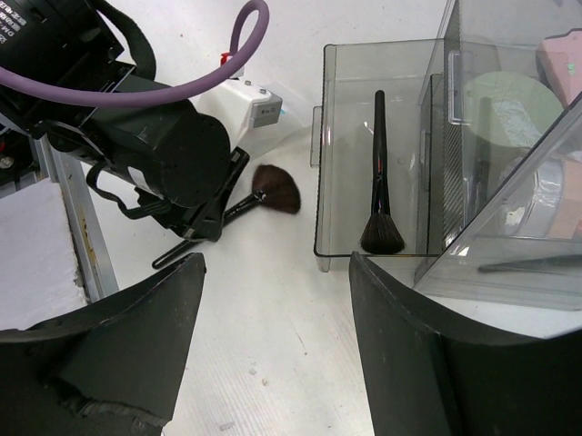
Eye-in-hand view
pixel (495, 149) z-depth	0.261 meters
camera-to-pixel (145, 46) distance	0.218 meters
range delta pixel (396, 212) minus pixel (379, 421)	0.297 meters
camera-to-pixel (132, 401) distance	0.083 meters
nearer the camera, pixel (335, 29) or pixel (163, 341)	Pixel (163, 341)
